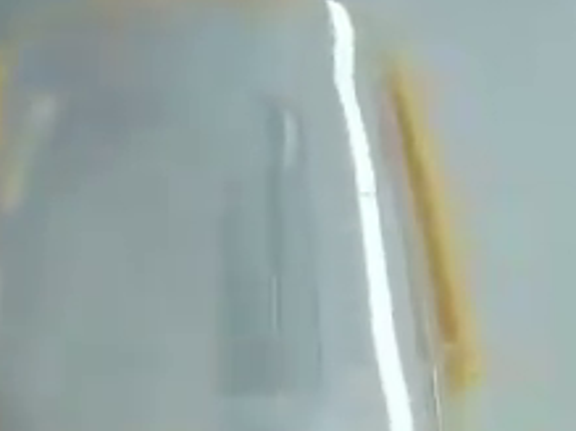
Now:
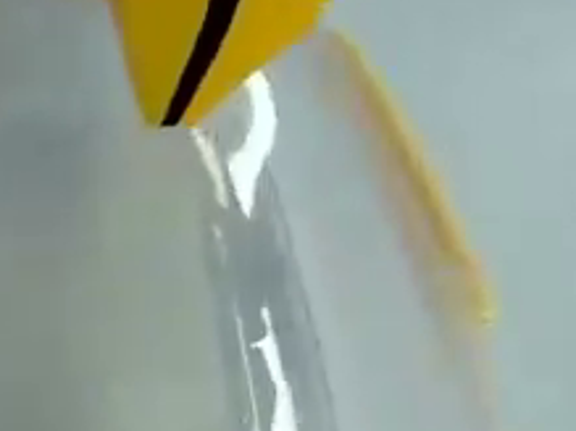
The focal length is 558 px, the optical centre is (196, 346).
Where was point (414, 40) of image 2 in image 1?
[473, 25]
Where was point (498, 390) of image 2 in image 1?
[474, 352]
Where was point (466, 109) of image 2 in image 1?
[510, 95]
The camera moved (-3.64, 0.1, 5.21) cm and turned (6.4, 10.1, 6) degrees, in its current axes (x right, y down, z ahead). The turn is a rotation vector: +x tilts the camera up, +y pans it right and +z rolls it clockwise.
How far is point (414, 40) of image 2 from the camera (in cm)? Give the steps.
In image 1: (473, 25)
Lens distortion: too large to triangulate
Depth ≈ 34.4 cm
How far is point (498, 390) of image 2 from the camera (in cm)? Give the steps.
In image 1: (474, 352)
Lens distortion: too large to triangulate
Depth ≈ 20.5 cm
